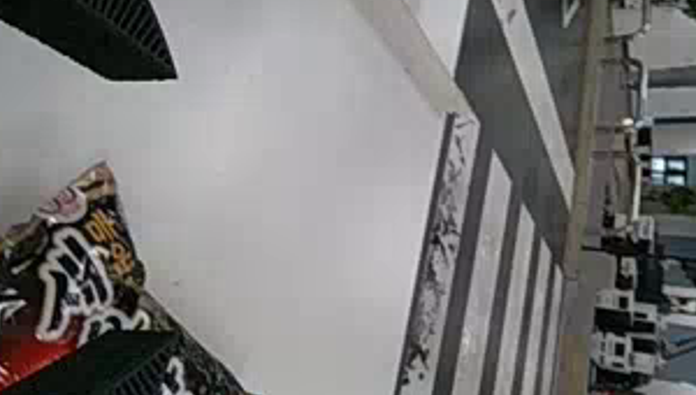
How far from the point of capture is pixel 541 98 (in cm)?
469.5

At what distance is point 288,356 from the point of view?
460 mm

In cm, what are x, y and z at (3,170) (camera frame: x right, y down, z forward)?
(-17.8, -1.4, 26.0)

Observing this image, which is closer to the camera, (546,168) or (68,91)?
(68,91)

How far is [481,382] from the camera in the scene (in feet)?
11.322

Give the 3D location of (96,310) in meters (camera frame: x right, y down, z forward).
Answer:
(-0.126, 0.056, 0.251)

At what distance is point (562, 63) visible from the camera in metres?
5.506

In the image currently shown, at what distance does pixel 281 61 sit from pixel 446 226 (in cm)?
243.9

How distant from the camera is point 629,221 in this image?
7925mm

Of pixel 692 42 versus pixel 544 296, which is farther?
pixel 692 42

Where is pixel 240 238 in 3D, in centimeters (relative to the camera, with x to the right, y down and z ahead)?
(-8.6, 3.3, 40.5)

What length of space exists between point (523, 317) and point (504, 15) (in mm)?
2523

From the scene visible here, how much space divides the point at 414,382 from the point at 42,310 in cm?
248.4

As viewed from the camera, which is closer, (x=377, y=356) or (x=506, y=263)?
(x=377, y=356)

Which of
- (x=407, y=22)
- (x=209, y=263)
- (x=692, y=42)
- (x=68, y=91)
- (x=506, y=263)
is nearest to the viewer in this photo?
(x=68, y=91)

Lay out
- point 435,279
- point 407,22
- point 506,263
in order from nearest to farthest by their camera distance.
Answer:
point 407,22
point 435,279
point 506,263

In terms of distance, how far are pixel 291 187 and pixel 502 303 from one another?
12.106ft

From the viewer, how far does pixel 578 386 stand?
652.1cm

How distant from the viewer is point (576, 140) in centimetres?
640.9

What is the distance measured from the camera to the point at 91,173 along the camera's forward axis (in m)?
0.266

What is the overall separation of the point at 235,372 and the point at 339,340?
0.152m

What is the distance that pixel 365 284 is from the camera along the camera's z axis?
22.49 inches

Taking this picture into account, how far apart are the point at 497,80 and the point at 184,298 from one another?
3461 millimetres
